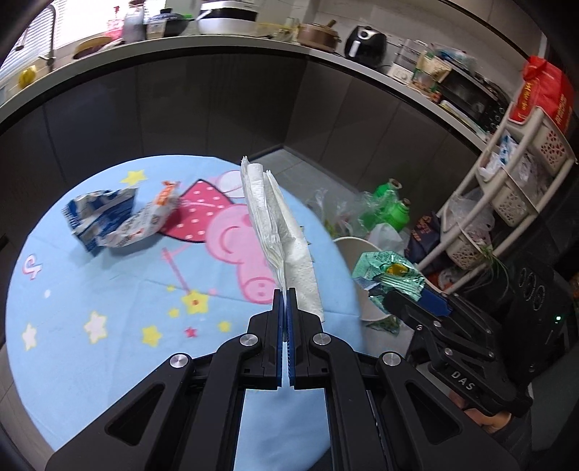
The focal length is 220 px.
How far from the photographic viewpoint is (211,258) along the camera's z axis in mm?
271

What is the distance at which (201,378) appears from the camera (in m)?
0.063

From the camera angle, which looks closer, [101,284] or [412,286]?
[412,286]

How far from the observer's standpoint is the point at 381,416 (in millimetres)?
51

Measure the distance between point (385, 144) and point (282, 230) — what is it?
123.8 centimetres

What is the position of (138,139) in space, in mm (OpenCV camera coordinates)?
(-552, -393, 640)

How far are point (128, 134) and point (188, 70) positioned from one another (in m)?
0.332

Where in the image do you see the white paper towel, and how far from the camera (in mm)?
[275,232], 140 mm

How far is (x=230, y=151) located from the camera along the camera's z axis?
3.759ft

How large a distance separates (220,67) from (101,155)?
0.592 m

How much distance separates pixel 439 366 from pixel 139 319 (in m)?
0.281

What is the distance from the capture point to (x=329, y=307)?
0.264m

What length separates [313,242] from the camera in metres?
0.321

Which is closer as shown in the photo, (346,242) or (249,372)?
(249,372)

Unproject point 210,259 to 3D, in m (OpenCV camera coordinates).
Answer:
(-0.093, 0.020, 0.269)

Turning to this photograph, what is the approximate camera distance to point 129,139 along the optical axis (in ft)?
1.998

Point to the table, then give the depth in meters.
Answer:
(109, 290), 0.207 meters

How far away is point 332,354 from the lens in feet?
0.233

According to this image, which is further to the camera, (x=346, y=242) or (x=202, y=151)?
(x=202, y=151)
